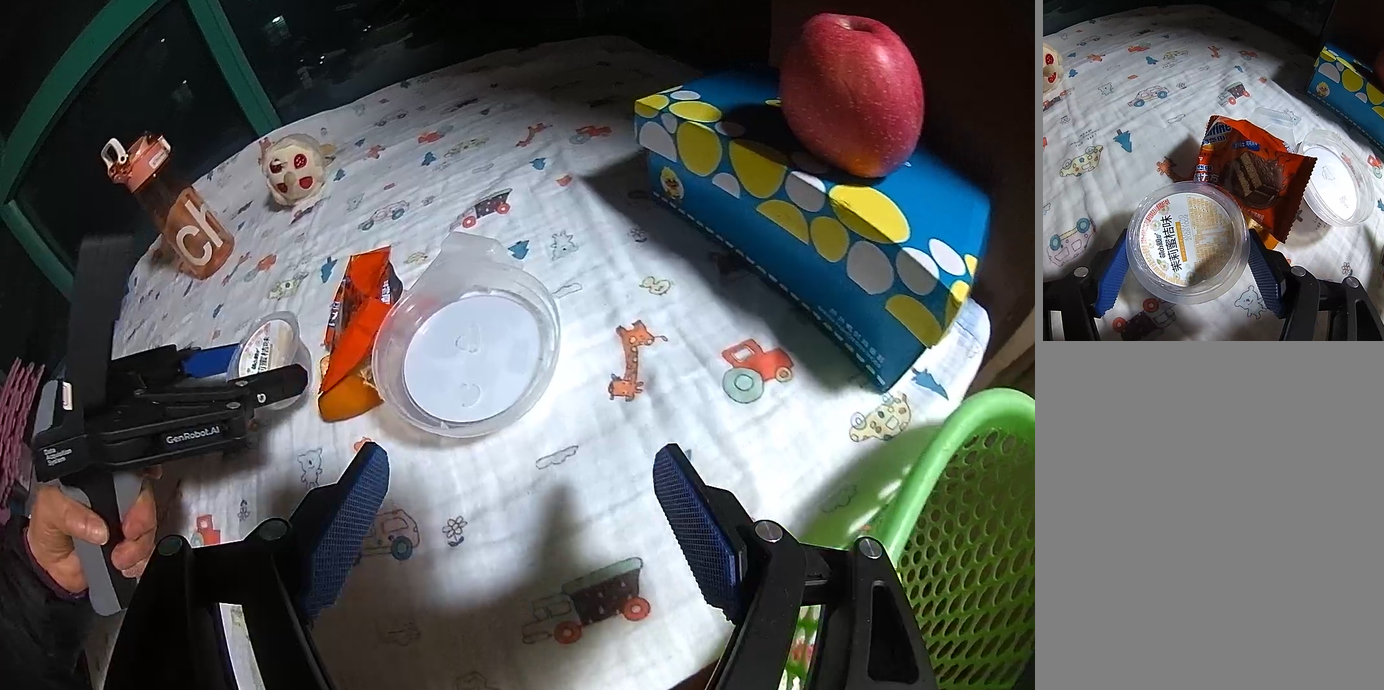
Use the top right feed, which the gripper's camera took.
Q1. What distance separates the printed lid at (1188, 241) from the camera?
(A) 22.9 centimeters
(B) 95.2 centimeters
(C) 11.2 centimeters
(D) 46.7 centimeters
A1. (C)

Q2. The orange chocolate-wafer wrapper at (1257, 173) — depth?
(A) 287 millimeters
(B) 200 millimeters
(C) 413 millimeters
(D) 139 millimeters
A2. (D)

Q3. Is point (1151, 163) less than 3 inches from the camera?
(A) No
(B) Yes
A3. (A)

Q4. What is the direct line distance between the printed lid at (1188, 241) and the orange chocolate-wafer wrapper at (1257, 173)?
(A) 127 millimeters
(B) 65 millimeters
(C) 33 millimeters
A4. (B)

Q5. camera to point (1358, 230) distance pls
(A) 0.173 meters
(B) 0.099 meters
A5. (A)

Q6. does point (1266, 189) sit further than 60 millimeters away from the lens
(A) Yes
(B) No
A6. (A)

